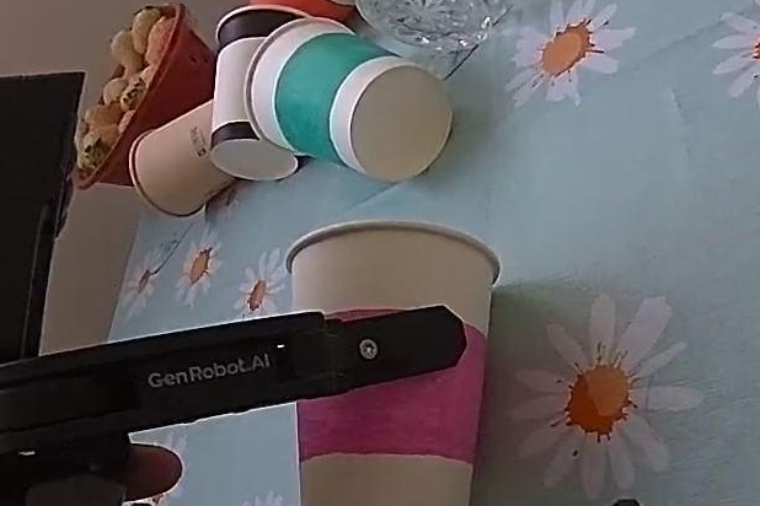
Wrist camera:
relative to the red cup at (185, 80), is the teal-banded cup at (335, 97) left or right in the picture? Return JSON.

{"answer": "right"}

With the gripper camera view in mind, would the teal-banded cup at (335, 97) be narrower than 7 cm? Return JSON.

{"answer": true}

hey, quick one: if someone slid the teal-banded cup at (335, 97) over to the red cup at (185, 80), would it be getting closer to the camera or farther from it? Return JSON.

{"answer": "farther"}

